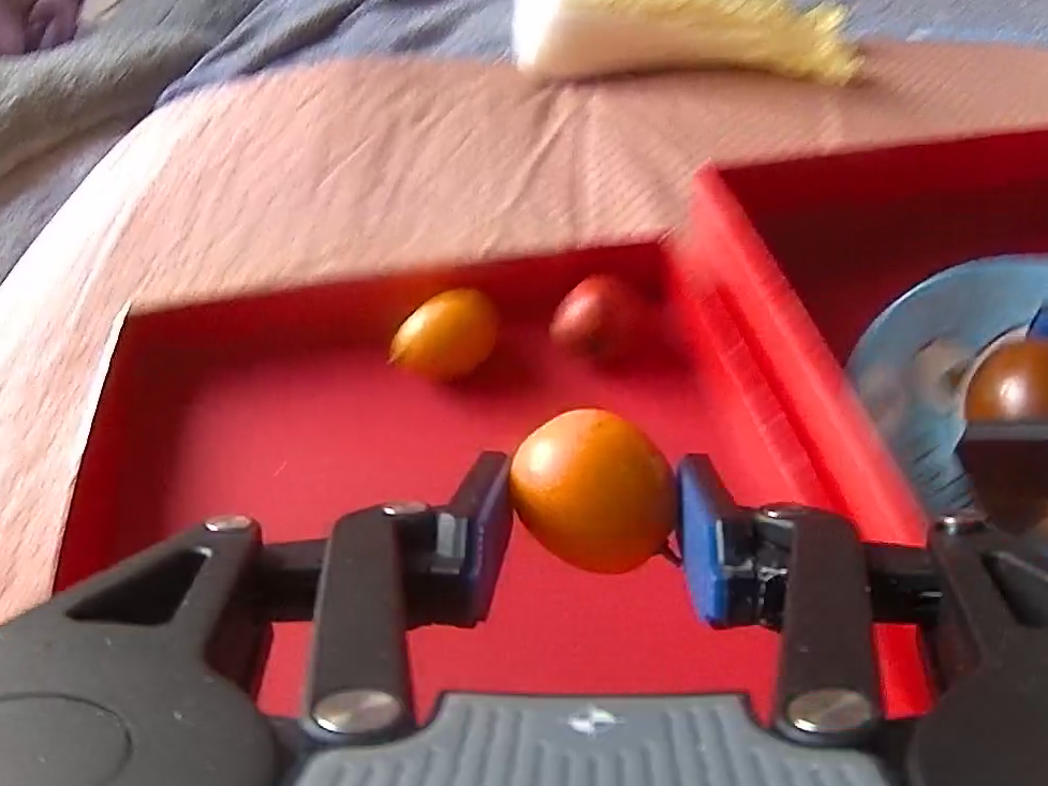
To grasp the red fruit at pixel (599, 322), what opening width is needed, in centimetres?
3.4 cm

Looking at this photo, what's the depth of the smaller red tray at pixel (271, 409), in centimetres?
30.0 cm

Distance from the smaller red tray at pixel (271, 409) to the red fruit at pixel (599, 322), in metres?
0.136 m

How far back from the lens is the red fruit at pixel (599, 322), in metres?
0.314 m

